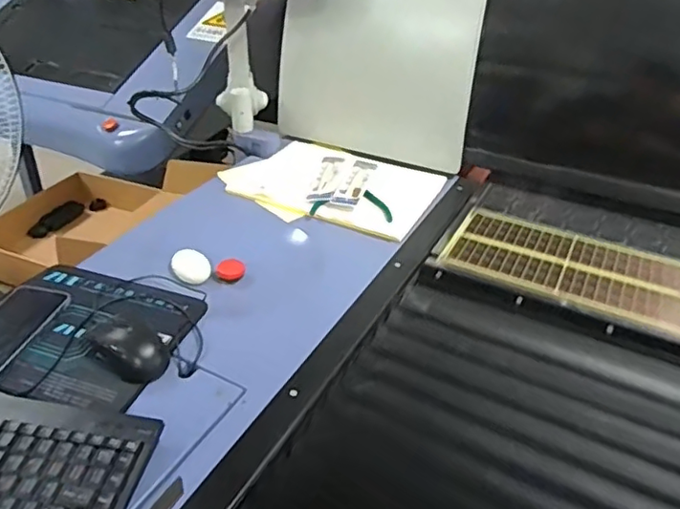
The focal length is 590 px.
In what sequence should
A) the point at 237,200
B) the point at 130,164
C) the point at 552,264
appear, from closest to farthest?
the point at 552,264 → the point at 237,200 → the point at 130,164

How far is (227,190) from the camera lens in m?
1.00

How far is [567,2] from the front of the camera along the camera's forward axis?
154.8 cm

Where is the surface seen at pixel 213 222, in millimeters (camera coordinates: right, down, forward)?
(-194, -50, 897)

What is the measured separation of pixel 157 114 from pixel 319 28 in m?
0.67

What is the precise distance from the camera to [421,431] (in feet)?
2.01

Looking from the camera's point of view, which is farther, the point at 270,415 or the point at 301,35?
the point at 301,35

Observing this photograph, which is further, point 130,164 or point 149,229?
point 130,164

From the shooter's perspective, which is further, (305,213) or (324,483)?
(305,213)

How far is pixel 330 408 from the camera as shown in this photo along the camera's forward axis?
0.62m

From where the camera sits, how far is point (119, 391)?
24.13 inches

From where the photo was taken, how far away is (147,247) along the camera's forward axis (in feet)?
2.75

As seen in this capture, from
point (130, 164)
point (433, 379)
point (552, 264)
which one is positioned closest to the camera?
point (433, 379)

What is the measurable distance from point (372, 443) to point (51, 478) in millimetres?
294

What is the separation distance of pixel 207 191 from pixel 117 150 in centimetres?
89.1

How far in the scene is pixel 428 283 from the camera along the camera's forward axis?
0.82 m

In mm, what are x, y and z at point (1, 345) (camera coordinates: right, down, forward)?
(-377, 101, 644)

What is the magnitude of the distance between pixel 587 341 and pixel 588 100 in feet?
3.65

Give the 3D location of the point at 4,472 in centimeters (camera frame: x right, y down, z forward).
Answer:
(-28.4, 18.4, 49.5)

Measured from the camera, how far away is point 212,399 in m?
0.61

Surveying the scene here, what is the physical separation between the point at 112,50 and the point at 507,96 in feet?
4.49

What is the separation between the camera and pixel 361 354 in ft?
2.26

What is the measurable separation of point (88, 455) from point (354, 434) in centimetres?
24.9
